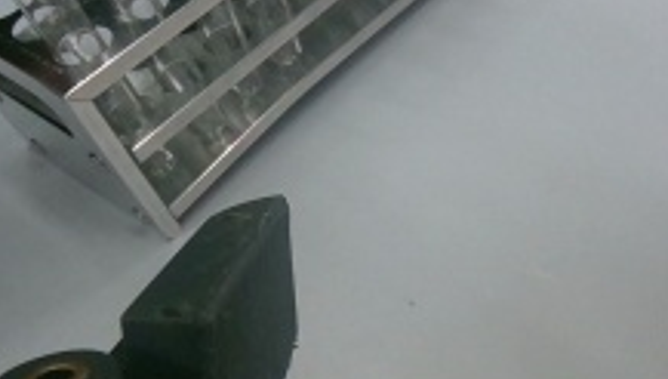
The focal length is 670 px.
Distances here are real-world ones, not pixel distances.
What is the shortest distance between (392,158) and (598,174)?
79mm

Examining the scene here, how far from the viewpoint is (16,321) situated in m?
0.26

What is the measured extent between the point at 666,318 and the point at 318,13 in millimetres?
173

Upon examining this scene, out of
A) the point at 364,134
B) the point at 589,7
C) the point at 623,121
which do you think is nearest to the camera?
the point at 623,121

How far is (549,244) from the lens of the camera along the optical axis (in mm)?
221

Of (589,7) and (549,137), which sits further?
(589,7)

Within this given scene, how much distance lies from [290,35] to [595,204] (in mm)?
132

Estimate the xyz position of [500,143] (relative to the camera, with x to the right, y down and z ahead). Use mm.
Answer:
(65, -18, 257)

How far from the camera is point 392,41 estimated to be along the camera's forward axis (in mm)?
313

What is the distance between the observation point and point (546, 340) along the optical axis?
199mm

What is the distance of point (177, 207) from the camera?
261 millimetres

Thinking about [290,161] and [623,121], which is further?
[290,161]

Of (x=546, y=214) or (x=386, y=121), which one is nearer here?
(x=546, y=214)

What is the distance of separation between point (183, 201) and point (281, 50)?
71mm

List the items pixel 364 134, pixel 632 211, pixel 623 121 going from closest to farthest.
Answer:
1. pixel 632 211
2. pixel 623 121
3. pixel 364 134

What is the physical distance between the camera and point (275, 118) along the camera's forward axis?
282mm

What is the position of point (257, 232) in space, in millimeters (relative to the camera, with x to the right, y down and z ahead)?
(-10, 6, 93)

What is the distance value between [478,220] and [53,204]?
173 millimetres

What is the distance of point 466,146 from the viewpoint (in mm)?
260

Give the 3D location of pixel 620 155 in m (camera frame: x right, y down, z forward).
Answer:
(0.106, -0.013, 0.238)

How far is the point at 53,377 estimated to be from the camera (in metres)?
0.07

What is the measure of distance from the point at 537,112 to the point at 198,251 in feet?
0.67

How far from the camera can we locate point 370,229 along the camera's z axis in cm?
24.5
